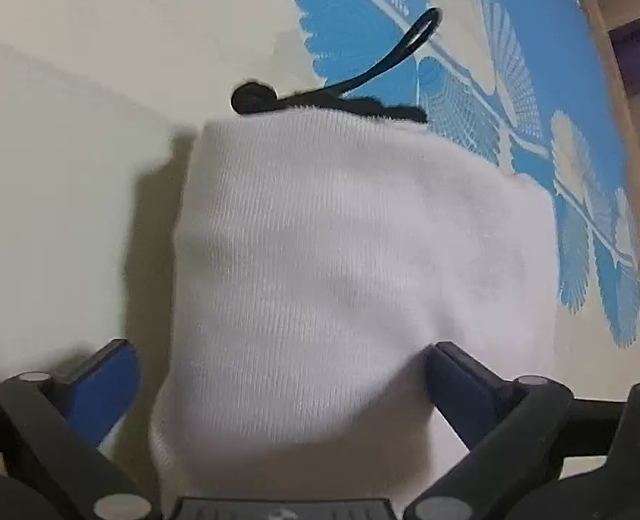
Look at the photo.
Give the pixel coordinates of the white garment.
<353, 255>
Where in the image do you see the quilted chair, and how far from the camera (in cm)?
I'd need a view that shows the quilted chair, and this one doesn't.
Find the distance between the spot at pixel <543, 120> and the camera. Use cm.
60.4 centimeters
